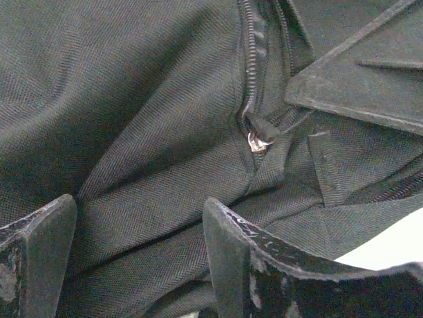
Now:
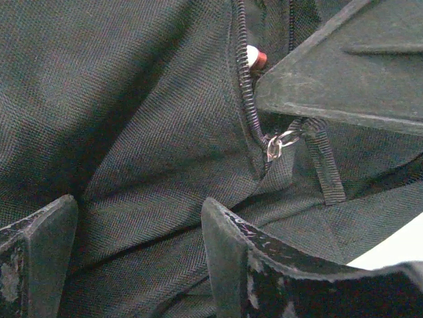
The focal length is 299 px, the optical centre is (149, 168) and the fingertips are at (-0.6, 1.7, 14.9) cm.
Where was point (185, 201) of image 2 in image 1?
[184, 200]
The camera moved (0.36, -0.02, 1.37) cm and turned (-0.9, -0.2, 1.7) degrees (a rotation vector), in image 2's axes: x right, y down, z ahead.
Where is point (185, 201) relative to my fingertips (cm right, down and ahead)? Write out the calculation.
Same point in image 1: (184, 200)
Lens distortion: small
Without the rotation = (184, 200) rotated by (0.9, 0.2, -1.7) degrees = (186, 194)
Disparity in y = 194 - 201 = -7 px, too small to triangulate
Estimated depth ≈ 13.8 cm
Right of the camera = (x - centre x) × depth / focal length = (185 - 149) × 13.8 / 299 = 1.7 cm
Down from the camera = (y - centre y) × depth / focal length = (201 - 168) × 13.8 / 299 = 1.5 cm
From the fingertips = (right, down, depth) - fingertips = (1.7, 1.5, 13.8) - (-0.6, 1.7, 14.9) = (2.3, -0.2, -1.1) cm
Between the fingers? maybe
